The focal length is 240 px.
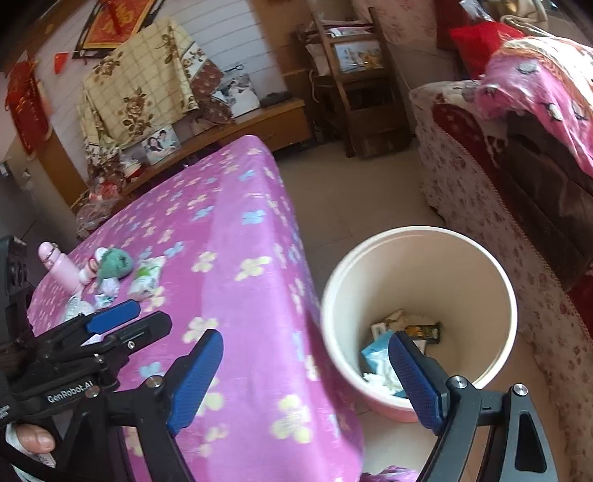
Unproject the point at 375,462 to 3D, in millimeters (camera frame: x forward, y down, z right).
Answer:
(349, 492, 177)

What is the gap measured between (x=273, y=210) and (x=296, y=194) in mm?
863

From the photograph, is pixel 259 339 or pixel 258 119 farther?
pixel 258 119

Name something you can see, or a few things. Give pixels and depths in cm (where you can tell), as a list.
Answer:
- cream bin (418, 302): 43.0 cm
- pink bottle (58, 267)

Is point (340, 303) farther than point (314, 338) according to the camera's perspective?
Yes

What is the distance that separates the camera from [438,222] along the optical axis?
794mm

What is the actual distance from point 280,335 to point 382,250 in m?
0.224

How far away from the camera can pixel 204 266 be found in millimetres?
300

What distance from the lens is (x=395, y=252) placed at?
362 millimetres

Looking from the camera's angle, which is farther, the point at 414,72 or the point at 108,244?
the point at 414,72

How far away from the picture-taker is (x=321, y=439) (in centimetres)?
14.5

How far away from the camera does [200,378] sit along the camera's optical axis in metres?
0.081

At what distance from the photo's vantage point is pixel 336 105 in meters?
1.168

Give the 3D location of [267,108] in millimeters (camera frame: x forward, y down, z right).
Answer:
(1365, -848, -188)

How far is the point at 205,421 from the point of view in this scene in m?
0.150

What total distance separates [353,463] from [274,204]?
0.416m

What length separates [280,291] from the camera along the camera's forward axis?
24.6 cm

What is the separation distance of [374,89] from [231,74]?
35.93 inches
